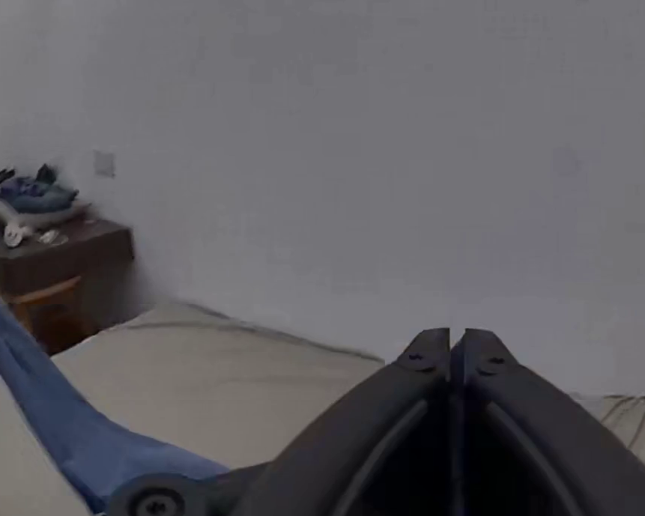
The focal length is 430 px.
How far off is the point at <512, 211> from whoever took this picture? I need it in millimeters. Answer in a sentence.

From the viewpoint of this photo, the point at <512, 211> is 964 millimeters away.

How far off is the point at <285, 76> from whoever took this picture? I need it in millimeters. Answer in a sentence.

From the viewpoint of this photo, the point at <285, 76> is 1186 millimeters away.

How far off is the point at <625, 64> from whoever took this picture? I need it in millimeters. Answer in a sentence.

From the viewpoint of this photo, the point at <625, 64> is 715 millimeters away.

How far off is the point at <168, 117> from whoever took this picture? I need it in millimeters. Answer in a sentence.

From the viewpoint of this photo, the point at <168, 117> is 1487 millimeters away.

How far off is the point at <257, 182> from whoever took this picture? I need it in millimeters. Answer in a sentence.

From the viewpoint of this photo, the point at <257, 182> is 1339 millimeters away.

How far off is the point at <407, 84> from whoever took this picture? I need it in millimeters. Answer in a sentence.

From the viewpoint of this photo, the point at <407, 84> is 1005 millimeters away.

